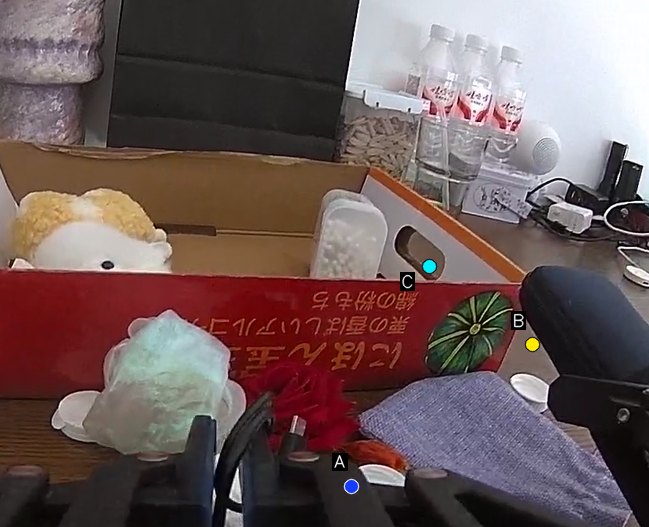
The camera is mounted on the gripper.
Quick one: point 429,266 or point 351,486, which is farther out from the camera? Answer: point 429,266
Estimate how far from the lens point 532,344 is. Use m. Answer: 0.426
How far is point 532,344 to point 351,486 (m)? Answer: 0.371
